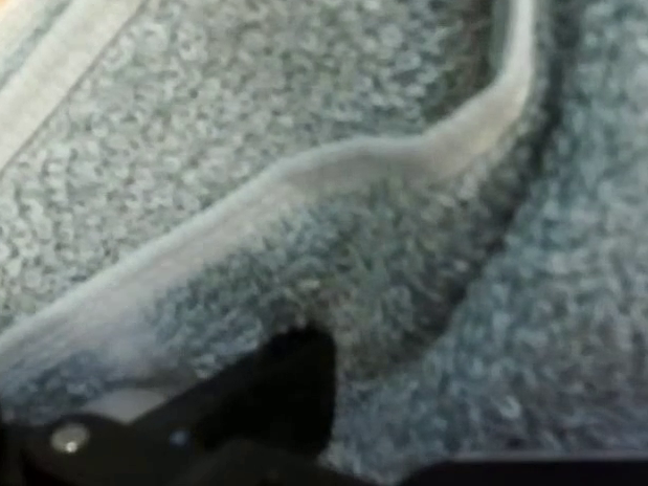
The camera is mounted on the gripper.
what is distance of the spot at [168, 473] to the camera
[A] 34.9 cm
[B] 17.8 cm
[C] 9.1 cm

[C]

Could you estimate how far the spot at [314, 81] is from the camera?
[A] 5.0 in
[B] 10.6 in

[A]

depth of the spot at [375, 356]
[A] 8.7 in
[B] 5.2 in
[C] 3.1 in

[B]

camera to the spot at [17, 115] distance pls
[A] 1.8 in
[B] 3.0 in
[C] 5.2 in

[C]

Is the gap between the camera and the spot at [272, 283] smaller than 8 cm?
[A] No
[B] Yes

[A]

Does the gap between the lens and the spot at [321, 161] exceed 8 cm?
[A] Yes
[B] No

[A]

